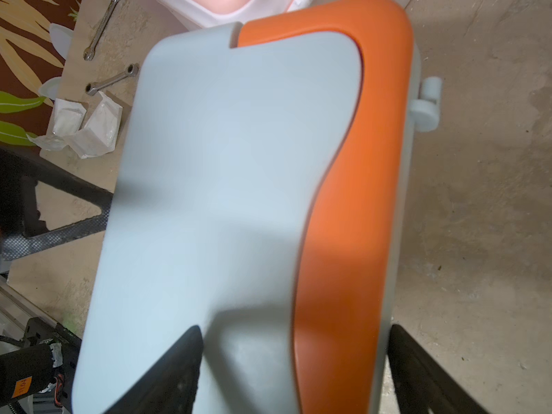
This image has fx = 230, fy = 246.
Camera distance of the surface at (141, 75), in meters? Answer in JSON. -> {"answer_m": 0.144}
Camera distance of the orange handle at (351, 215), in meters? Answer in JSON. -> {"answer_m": 0.078}
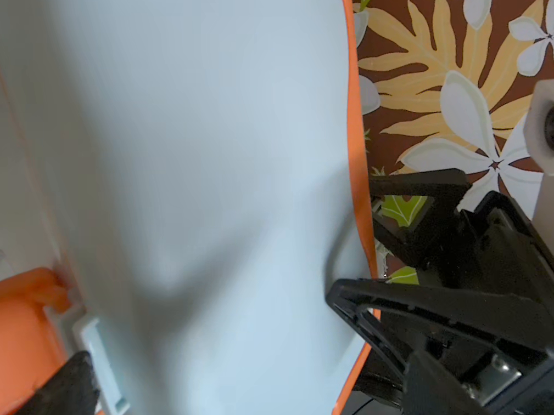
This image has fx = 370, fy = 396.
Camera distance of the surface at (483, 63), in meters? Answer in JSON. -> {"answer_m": 0.547}
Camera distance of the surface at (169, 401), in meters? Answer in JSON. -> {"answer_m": 0.104}
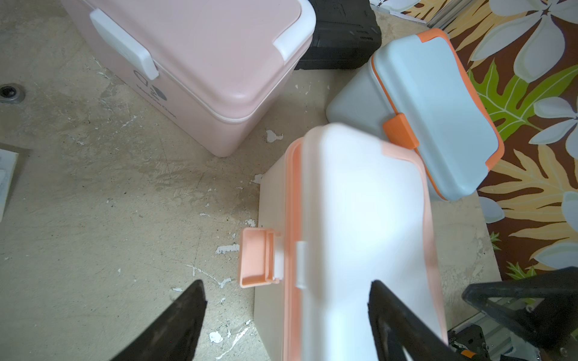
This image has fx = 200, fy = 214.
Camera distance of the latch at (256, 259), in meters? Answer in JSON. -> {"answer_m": 0.168}
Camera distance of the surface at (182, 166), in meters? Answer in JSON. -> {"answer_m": 0.279}
